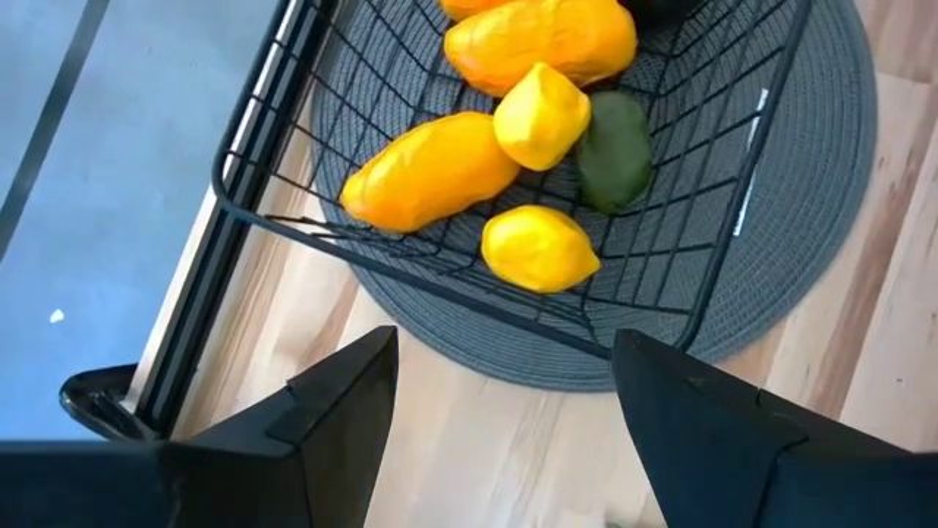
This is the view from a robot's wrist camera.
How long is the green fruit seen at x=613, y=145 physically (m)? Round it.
0.07 meters.
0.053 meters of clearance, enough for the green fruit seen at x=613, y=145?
Yes.
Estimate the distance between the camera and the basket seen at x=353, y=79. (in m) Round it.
0.34 meters.
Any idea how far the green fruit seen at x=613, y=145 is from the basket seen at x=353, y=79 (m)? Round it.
0.19 meters.
